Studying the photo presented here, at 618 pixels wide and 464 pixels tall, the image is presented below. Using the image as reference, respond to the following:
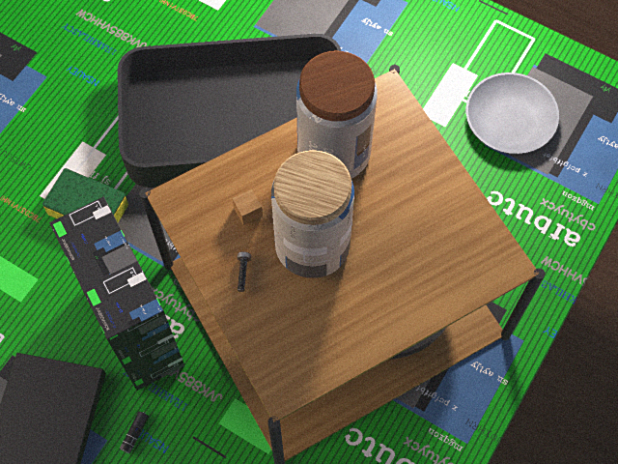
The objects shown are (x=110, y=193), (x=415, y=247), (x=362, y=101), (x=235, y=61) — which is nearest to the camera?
(x=362, y=101)

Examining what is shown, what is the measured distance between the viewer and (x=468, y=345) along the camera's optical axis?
1300mm

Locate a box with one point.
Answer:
(118, 292)

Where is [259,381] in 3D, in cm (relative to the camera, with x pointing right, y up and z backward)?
(-5.1, -15.3, -106.7)

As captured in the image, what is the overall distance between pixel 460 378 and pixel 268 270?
12.65 inches

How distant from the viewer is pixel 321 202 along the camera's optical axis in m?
0.98

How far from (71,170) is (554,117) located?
2.148ft

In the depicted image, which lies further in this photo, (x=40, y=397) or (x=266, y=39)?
(x=266, y=39)

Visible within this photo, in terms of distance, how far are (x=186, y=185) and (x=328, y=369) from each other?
10.40 inches

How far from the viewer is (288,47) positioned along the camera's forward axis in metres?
1.44

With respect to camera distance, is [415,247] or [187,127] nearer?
[415,247]

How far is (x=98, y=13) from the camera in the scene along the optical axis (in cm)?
151.0

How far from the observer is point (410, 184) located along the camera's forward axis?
3.797ft

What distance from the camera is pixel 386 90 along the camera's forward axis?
1.21 m

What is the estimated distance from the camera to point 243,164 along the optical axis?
3.830 ft

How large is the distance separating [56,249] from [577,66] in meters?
0.77

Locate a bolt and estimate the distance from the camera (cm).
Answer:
[242, 270], 110.4 cm

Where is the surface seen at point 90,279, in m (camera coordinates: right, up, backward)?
(-0.236, -0.052, -1.121)

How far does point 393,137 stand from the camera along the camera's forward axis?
3.875 feet
